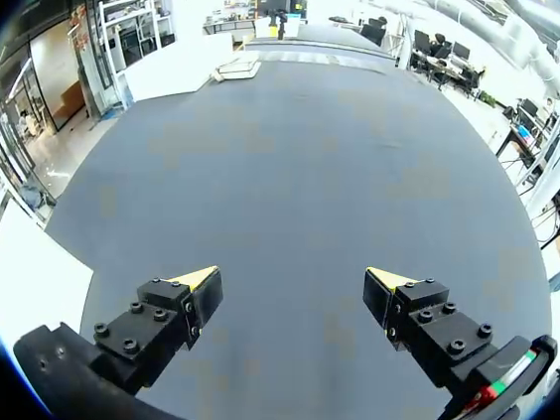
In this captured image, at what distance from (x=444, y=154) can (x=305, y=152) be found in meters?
0.358

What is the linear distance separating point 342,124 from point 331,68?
18.54 inches

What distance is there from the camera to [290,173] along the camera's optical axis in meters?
0.348

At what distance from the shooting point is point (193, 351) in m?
0.193

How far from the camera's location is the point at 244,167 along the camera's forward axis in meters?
0.359

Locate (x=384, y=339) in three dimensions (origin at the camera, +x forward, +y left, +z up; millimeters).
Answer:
(195, -123, -158)

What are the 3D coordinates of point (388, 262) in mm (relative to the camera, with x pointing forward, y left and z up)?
(253, -147, -74)

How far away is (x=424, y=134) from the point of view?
432 millimetres

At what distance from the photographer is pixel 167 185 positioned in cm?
34.0

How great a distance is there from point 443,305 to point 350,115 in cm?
50.0

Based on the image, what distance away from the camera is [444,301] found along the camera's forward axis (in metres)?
0.060

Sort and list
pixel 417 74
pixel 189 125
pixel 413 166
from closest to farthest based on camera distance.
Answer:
pixel 413 166, pixel 189 125, pixel 417 74

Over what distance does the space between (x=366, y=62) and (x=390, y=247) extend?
1.022 m

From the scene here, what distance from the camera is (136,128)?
1.543 ft

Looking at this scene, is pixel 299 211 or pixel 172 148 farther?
pixel 172 148

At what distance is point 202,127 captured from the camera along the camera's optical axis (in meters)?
0.440

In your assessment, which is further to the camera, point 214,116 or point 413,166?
point 214,116

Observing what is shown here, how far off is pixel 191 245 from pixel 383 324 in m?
0.260

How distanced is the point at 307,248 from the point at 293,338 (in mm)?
117

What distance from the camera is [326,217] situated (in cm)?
29.7

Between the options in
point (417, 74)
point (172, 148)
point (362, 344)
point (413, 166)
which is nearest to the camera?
point (362, 344)

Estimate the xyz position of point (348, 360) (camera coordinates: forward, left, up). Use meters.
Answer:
(0.186, -0.074, -0.174)

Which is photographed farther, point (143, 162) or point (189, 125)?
point (189, 125)
